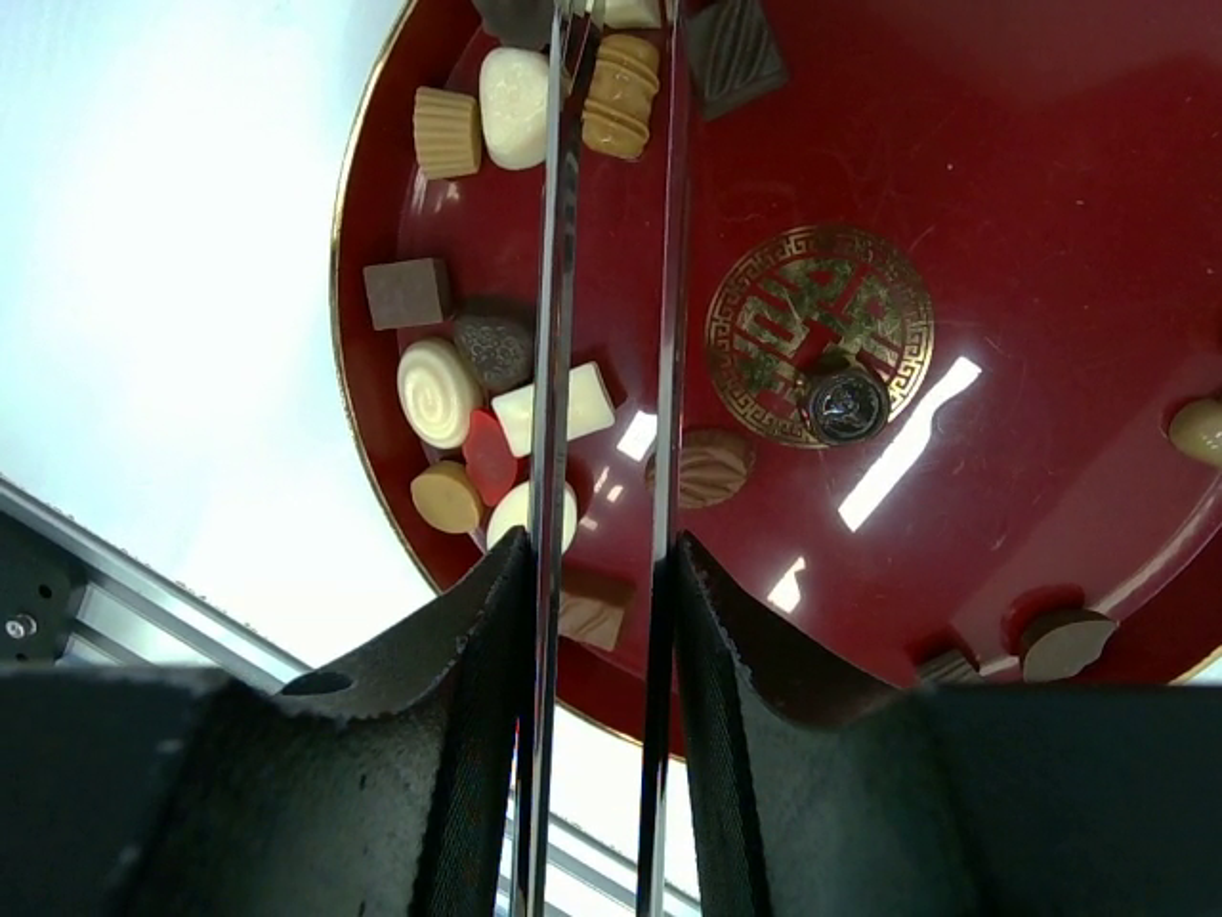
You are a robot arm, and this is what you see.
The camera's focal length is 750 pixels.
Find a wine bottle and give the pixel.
I can't spot any wine bottle.
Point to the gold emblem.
(764,316)
